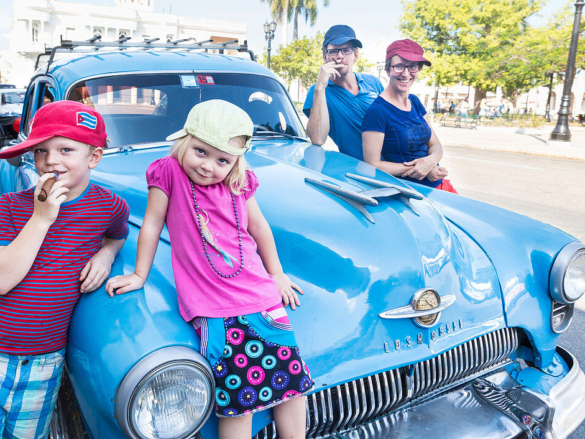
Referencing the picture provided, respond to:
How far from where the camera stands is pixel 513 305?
88.1 inches

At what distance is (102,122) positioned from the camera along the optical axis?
74.2 inches

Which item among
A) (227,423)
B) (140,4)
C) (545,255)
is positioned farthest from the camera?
(140,4)

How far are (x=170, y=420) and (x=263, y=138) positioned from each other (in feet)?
7.01

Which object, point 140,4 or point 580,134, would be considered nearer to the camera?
point 580,134

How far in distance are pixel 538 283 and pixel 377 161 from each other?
1295 millimetres

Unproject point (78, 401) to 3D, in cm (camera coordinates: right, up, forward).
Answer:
(-69, -58, 164)

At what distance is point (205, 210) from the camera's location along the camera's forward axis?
1811 millimetres

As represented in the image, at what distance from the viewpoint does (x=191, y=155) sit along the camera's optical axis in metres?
1.76

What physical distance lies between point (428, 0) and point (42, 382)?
4082 centimetres

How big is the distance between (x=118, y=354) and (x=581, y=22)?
109ft

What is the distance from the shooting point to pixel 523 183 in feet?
32.5

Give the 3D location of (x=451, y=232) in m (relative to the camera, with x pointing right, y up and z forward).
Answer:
(0.69, -0.06, 2.30)

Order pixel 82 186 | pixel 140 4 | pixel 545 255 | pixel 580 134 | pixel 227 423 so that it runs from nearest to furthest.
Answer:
pixel 227 423
pixel 82 186
pixel 545 255
pixel 580 134
pixel 140 4

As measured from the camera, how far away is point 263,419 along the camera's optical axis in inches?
64.4

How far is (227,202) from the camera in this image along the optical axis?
6.05 feet

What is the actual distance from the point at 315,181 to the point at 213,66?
1.40 metres

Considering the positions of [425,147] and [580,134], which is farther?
[580,134]

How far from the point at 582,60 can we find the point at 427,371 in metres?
33.4

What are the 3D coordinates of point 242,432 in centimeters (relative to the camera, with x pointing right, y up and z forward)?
(-15, -63, 154)

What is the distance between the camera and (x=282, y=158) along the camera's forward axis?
9.31 ft

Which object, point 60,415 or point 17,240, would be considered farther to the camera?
point 60,415

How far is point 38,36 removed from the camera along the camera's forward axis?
203 ft
